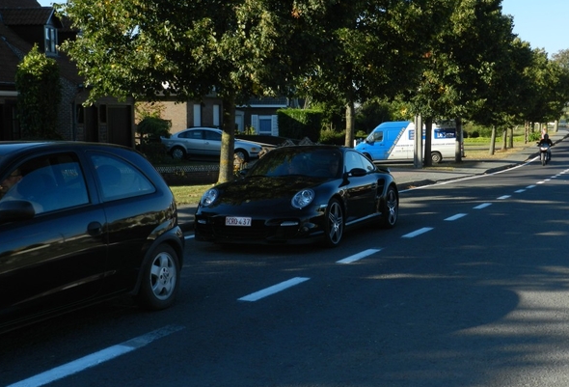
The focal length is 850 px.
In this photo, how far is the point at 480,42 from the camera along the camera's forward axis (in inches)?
1513

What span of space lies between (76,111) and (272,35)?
1498 cm

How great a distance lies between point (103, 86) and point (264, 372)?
13964 mm

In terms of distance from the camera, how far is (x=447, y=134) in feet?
143

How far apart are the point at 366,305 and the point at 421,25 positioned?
17940 millimetres

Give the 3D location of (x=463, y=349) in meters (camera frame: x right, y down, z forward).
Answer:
(1.26, 1.10, 5.93)

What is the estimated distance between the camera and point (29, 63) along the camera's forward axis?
79.0 feet

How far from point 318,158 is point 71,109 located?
19107 millimetres

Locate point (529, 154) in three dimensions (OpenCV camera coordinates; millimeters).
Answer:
(16178, -2543, 55618)

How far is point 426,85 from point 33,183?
31.8m

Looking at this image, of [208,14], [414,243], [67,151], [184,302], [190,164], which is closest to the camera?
[67,151]

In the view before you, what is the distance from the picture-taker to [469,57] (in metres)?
38.3

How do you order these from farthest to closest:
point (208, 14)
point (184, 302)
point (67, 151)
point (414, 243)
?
point (208, 14)
point (414, 243)
point (184, 302)
point (67, 151)

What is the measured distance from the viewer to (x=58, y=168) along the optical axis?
642 cm

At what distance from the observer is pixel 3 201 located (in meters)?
5.69

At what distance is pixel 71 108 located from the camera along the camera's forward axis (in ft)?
97.1

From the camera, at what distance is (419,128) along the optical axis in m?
36.9

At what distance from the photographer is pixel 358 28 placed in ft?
77.9

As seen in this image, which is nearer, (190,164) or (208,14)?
(208,14)

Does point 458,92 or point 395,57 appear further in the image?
point 458,92

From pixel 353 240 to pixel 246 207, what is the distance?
2152 mm

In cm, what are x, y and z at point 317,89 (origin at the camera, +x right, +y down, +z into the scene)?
(101, -316, 2568)
